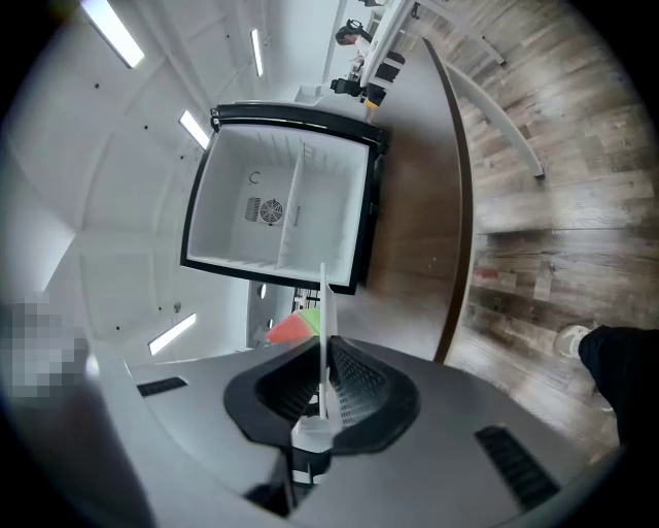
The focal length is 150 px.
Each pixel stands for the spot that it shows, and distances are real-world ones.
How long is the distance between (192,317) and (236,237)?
3067 millimetres

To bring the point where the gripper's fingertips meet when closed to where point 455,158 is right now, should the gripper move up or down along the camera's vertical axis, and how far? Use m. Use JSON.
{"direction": "up", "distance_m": 0.190}

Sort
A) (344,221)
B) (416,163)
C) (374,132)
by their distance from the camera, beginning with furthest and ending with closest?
(344,221), (374,132), (416,163)

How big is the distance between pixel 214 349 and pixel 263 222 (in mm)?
4610

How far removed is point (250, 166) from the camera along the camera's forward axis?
510 millimetres

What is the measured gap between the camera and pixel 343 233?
47.2 centimetres

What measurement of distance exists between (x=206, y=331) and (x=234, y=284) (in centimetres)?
160.6

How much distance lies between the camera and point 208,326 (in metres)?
3.34

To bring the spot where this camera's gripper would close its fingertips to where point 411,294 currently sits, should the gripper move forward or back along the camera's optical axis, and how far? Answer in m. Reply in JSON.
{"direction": "forward", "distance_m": 0.113}

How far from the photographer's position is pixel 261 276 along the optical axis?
352mm

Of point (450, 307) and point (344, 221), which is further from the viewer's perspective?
point (344, 221)

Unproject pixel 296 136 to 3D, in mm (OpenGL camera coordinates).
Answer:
(-88, 344, -354)

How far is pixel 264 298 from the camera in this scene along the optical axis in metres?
4.59

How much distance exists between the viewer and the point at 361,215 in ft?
1.22

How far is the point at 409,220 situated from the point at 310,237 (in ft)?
1.25

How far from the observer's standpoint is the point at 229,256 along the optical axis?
51.4 centimetres

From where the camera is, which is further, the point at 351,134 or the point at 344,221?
the point at 344,221

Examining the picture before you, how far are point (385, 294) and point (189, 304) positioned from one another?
14.950 ft

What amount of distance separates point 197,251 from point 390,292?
48.4 centimetres

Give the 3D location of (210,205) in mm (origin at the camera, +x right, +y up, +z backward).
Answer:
(-341, 163, -373)

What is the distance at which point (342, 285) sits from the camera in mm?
381

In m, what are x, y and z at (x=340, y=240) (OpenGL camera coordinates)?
(0.039, 0.069, -0.498)

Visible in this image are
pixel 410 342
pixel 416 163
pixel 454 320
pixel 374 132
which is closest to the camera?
pixel 454 320

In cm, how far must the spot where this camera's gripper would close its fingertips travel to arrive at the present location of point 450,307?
15.3

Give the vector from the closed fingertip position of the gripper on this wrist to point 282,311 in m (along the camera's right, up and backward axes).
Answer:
(-1.439, -1.532, -4.603)

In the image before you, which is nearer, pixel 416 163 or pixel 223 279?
pixel 416 163

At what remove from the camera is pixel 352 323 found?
440 mm
